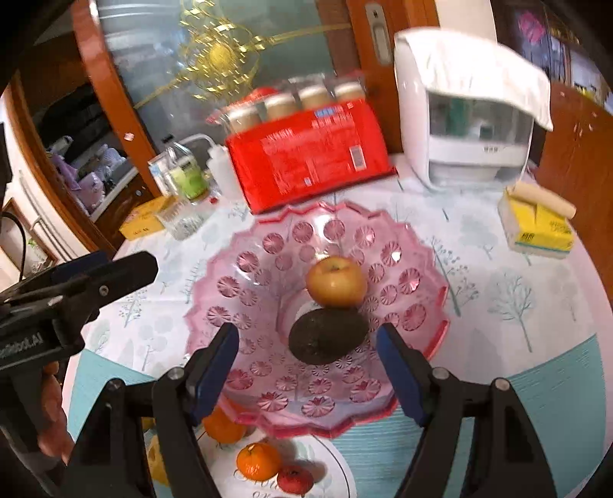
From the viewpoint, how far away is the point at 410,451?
157 mm

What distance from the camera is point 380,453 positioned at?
16.4 cm

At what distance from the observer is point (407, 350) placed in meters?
0.087

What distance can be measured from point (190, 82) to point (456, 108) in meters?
0.580

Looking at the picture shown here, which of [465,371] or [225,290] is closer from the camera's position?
[465,371]

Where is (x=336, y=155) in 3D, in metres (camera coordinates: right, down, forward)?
(0.052, -0.189, 0.377)

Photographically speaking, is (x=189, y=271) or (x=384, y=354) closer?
(x=384, y=354)

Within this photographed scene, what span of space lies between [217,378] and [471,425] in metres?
0.246

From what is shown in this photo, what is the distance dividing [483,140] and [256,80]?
1.583 feet

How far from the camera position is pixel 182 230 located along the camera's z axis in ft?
1.467

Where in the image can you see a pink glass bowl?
(406, 245)

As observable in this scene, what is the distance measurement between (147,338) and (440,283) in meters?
0.426

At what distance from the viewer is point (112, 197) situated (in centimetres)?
104.7

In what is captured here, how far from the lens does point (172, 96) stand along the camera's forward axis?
0.419 m

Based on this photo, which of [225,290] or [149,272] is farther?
[225,290]

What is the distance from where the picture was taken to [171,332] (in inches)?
12.27

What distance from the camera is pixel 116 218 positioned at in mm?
1093

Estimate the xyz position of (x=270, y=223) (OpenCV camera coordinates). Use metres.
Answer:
(-0.051, -0.054, 0.315)
